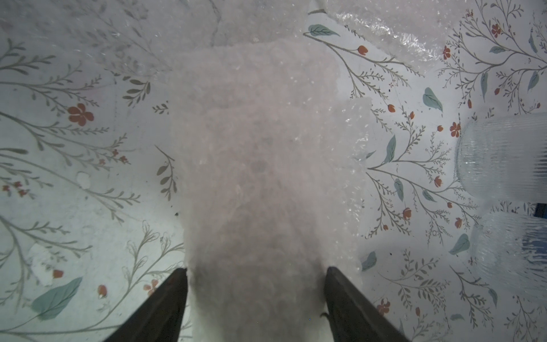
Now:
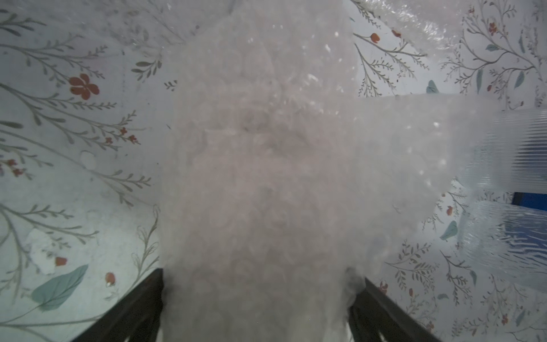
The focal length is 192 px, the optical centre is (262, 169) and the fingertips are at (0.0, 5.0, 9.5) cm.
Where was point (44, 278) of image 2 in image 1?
[43, 289]
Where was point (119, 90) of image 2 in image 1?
[111, 115]
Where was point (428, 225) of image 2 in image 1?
[434, 238]
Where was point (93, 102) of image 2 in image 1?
[88, 128]
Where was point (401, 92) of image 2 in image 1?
[394, 102]
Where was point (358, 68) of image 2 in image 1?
[345, 80]
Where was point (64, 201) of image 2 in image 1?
[62, 218]
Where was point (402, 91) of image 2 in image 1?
[395, 101]
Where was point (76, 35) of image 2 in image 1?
[75, 70]
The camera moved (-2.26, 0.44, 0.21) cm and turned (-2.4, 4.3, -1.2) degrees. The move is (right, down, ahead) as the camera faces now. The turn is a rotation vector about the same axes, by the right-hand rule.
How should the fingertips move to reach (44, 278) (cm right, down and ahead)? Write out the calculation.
Same point in image 1: (43, 289)
Lens distortion: small
With the camera's turn undone = (43, 289) rotated by (2.4, -4.3, 1.2) degrees = (11, 284)
Parallax in x = 11 - 44 = -33 px
Pixels from centre = 11 - 262 = -251 px
Depth = (focal length · move right - pixels from centre · move ahead) / parallax = (192 · (-2.26) - (-251) · 0.21) / (-33) = (-433.92 - (-52.71)) / (-33) = -381.21 / (-33) = 11.6 cm
Right of the camera ≈ -13.2 cm
Down from the camera ≈ 6.3 cm
From the fingertips = (right, down, depth) - fingertips = (-13.2, 6.3, 11.6) - (0.0, 5.0, 9.5) = (-13.2, 1.3, 2.1) cm
Between the fingers? no
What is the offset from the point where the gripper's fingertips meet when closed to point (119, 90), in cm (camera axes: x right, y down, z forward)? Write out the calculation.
Same point in image 1: (111, 115)
Lens distortion: small
With the camera's turn undone = (111, 115) rotated by (2.4, -4.3, 1.2) degrees = (85, 99)
Parallax in x = 85 - 119 = -34 px
Pixels from centre = 85 - 262 = -177 px
Depth = (focal length · move right - pixels from centre · move ahead) / parallax = (192 · (-2.26) - (-177) · 0.21) / (-34) = (-433.92 - (-37.17)) / (-34) = -396.75 / (-34) = 11.7 cm
Right of the camera ≈ -8.7 cm
Down from the camera ≈ -4.6 cm
From the fingertips = (right, down, depth) - fingertips = (-8.7, -4.6, 11.7) - (0.0, 5.0, 9.5) = (-8.7, -9.6, 2.2) cm
Between the fingers? no
